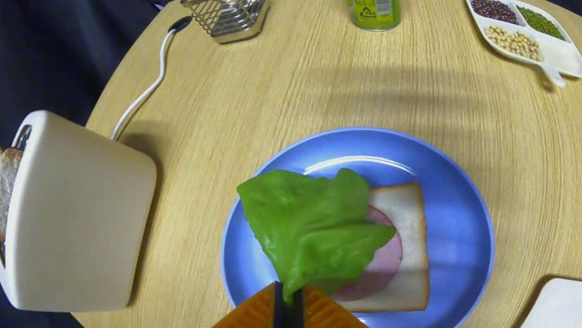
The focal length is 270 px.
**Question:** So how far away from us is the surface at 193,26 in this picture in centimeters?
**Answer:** 41.4

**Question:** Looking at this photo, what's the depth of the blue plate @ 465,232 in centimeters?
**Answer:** 16.1

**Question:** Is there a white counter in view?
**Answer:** No.

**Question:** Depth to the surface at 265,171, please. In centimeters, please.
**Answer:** 21.7

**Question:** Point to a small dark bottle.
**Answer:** Not found.

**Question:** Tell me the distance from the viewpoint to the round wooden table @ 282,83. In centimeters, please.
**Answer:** 29.0

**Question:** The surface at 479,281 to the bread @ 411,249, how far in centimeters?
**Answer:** 6.1

